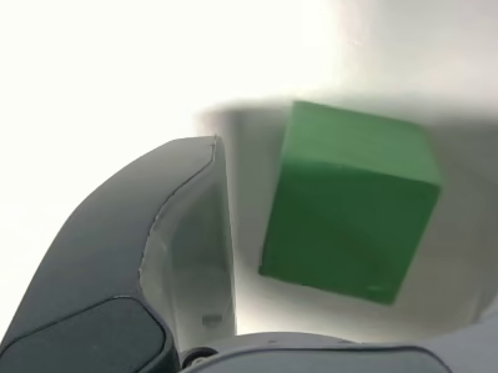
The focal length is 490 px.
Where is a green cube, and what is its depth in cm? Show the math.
Pixel: (360, 182)
Opposite edges: (276, 189), (428, 219)
Span in the image = sqrt((428 - 276)**2 + (219 - 189)**2) = 155 px
True span ~ 3.8 cm
Depth = focal length * true span / span in the image = 490 * 3.8 / 155 = 12.0 cm
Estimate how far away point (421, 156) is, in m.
0.126
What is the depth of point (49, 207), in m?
0.196
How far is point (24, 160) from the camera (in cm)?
18.6
